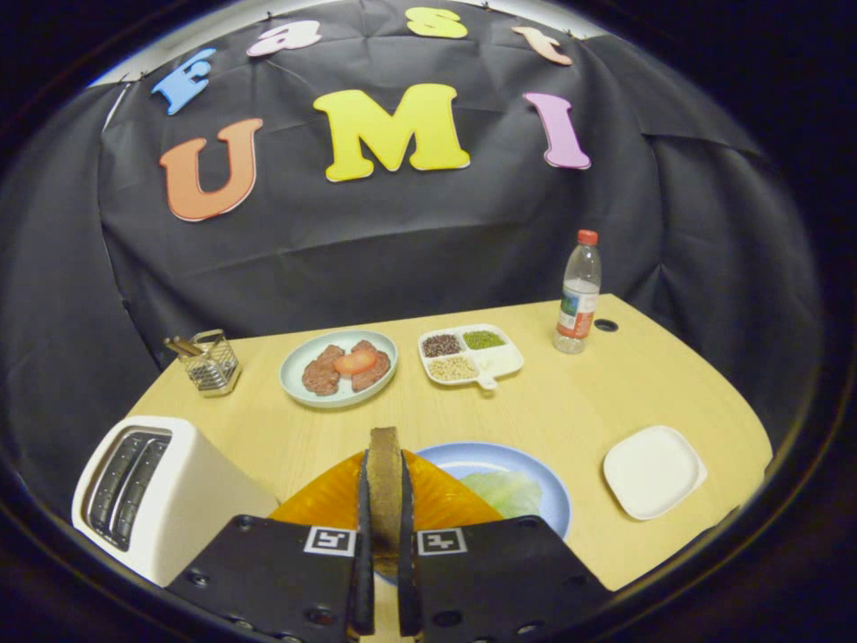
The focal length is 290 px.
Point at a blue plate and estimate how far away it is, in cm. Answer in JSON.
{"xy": [531, 473], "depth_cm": 22.9}
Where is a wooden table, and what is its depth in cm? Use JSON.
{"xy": [585, 402], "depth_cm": 32.8}
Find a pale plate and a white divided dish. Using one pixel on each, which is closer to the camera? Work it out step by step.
Pale plate: at (303, 353), depth ≈ 51.2 cm
White divided dish: at (504, 362), depth ≈ 42.9 cm
Depths: 42.9 < 51.2
Closer: white divided dish
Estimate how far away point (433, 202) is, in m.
0.63
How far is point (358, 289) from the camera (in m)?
0.71
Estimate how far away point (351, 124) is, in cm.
51.6
